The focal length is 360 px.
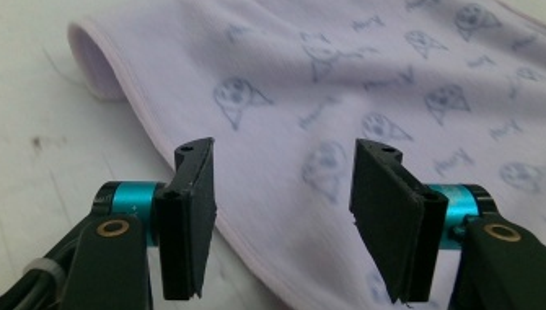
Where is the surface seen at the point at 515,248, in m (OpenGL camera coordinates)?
(0.043, -0.017, -0.065)

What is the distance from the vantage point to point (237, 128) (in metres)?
0.161

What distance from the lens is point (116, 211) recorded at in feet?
0.238

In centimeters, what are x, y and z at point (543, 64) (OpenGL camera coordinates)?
(19.9, 6.7, -27.2)

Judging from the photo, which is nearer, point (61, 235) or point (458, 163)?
point (61, 235)

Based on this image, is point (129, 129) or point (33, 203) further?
point (129, 129)

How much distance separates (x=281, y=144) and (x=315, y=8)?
10.9 centimetres

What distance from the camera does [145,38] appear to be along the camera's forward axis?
154 millimetres

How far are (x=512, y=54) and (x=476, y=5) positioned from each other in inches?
1.77

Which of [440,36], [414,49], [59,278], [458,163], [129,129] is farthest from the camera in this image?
[440,36]

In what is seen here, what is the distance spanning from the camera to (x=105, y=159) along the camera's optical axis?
0.137 metres

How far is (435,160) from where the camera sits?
18.8cm

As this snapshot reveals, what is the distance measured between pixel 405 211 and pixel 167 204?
1.96 inches

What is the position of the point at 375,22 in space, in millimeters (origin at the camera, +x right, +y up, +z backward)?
(69, 90, -242)

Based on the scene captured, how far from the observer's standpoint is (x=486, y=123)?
218mm

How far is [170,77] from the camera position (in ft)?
0.507

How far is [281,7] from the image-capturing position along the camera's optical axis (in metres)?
0.213

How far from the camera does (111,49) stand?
0.461ft

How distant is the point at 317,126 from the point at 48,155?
0.117 meters

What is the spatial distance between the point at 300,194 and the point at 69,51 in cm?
13.0

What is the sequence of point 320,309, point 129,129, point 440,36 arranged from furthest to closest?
point 440,36
point 129,129
point 320,309

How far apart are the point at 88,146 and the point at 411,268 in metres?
0.124

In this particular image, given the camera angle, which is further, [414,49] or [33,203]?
[414,49]
